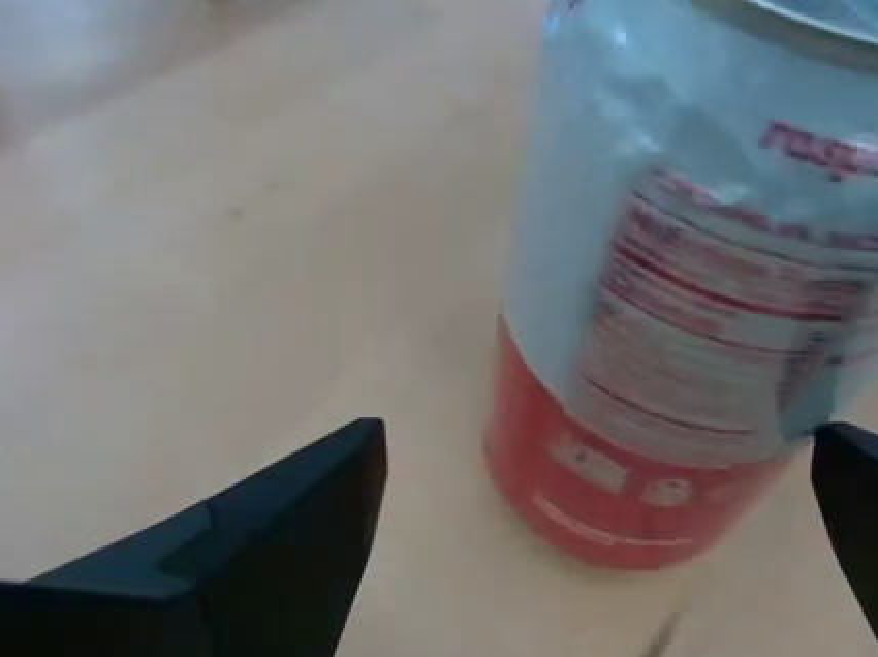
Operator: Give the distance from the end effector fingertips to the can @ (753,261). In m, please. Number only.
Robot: 0.043
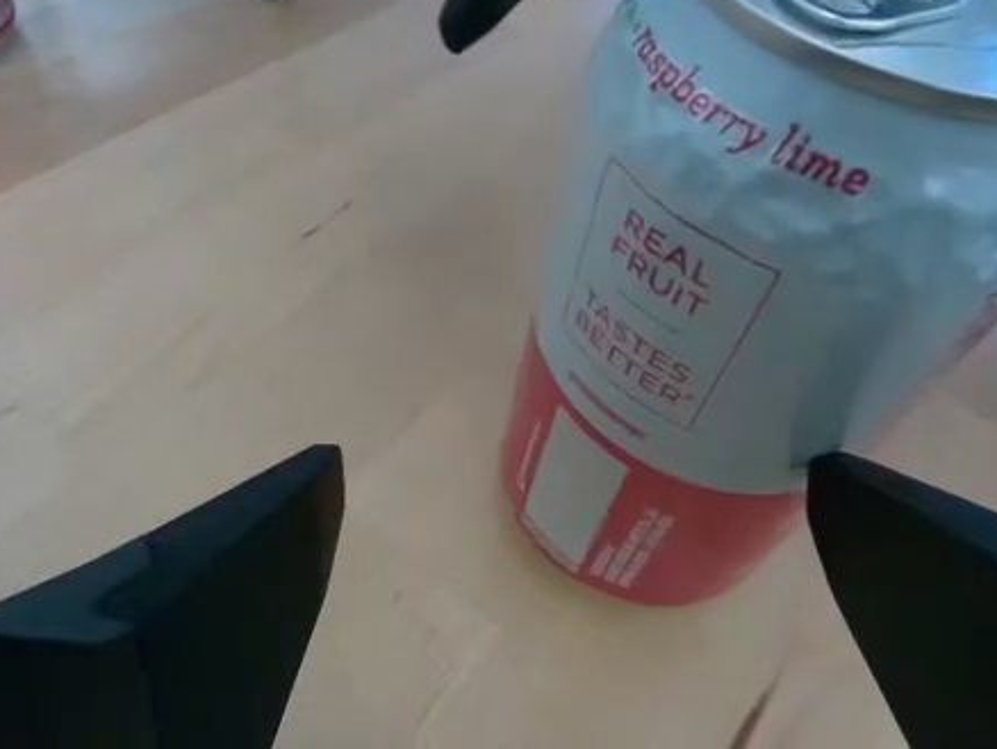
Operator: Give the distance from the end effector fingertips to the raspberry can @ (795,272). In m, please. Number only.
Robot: 0.045
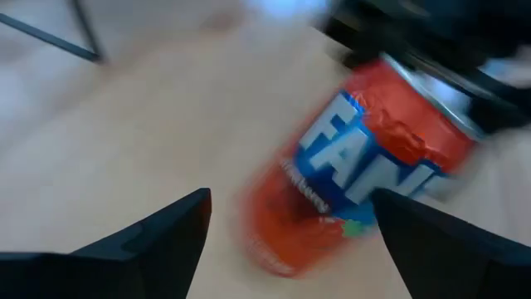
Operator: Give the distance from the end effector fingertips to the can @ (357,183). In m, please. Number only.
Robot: 0.031
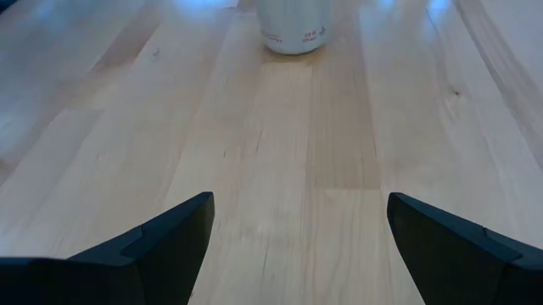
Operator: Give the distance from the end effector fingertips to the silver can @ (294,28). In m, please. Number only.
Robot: 0.185
